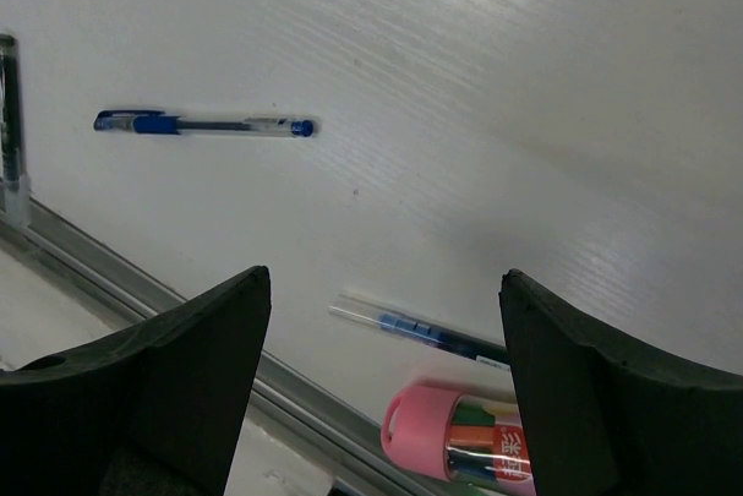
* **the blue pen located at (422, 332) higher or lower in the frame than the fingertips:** lower
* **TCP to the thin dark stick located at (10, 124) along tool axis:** 17.1 cm
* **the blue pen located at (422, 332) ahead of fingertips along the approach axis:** 3.4 cm
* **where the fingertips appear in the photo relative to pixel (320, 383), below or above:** above
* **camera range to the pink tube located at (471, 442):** 22.6 cm
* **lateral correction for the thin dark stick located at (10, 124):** left
